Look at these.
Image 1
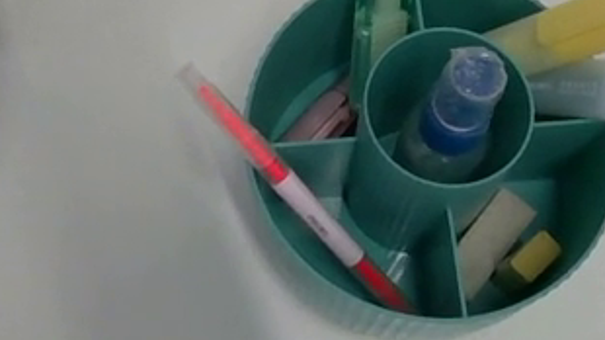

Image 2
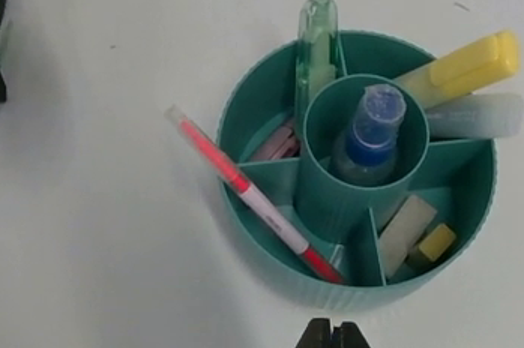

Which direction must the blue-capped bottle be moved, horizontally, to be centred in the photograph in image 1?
Left.
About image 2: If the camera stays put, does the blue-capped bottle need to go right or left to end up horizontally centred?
Left.
